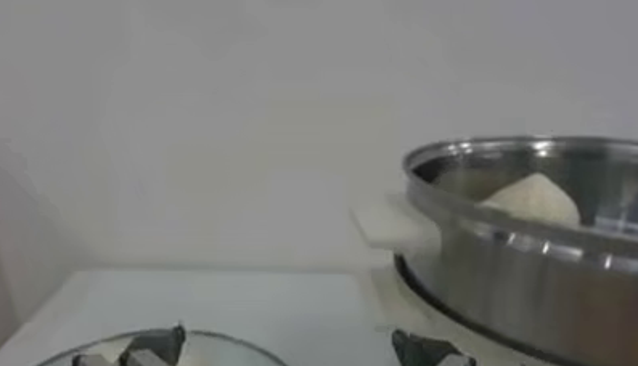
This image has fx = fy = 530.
1. What's the range from the camera to the steamer at (x=590, y=256)?
10.2 in.
2. Estimate the distance between the camera and the point at (x=301, y=209).
27.4 in.
3. please estimate depth for the point at (x=20, y=32)
25.1 in.
4. The point at (x=595, y=124) is how far from the camera?
26.8 in.
5. Where along the depth axis is the point at (x=315, y=270), counting from the camera?
28.0 in.
